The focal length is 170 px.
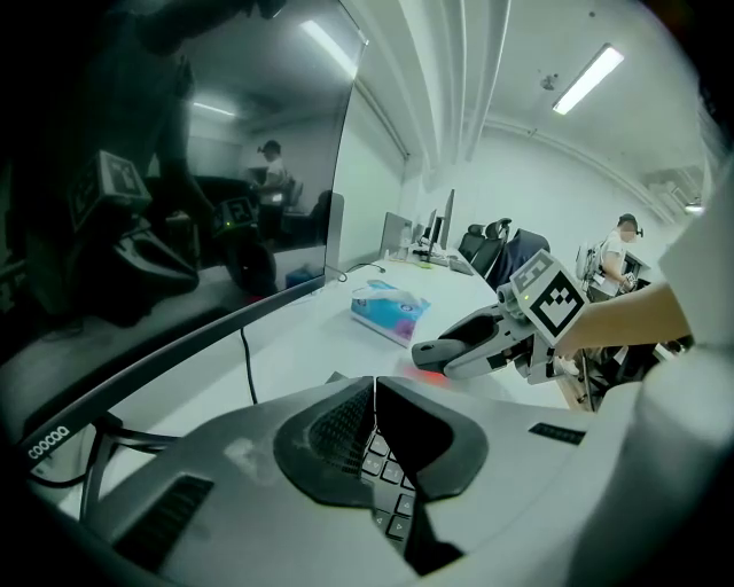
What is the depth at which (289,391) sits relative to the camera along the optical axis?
0.18 meters

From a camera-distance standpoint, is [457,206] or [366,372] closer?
[366,372]

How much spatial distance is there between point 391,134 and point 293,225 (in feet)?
5.33

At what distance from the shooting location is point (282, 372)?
210 mm

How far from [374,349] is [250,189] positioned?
26.7 centimetres

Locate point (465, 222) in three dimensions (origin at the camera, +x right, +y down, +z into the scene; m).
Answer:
(1.542, -1.122, 2.466)

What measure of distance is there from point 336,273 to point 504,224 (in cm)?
128.5

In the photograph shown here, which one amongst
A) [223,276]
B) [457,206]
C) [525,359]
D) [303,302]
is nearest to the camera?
[223,276]

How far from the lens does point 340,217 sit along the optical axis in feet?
1.44

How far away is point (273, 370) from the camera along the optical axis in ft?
0.68

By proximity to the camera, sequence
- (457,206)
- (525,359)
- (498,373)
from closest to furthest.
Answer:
(525,359)
(498,373)
(457,206)

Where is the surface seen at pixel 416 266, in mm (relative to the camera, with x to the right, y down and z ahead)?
(261, -143, 915)

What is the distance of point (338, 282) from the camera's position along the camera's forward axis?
0.53 metres

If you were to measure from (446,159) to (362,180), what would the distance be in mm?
2250

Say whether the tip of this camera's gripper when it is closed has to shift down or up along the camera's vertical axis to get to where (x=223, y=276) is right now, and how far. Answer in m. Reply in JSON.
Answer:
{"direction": "up", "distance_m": 0.065}

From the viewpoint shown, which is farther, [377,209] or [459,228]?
[459,228]

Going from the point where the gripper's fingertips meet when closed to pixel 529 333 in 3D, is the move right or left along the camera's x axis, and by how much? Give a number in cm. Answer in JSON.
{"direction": "right", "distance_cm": 16.3}

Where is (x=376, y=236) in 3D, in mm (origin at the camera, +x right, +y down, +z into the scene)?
(71, -499, 1496)

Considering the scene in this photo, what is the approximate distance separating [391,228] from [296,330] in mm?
737

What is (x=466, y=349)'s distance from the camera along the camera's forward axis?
21.5 centimetres

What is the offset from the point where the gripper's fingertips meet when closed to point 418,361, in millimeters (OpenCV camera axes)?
(59, 41, 113)

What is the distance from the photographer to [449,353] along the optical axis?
0.699 ft

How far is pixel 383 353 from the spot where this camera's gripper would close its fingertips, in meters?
0.17

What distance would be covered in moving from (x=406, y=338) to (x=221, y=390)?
0.28m

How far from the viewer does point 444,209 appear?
251.4cm

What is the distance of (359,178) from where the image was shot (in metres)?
0.97
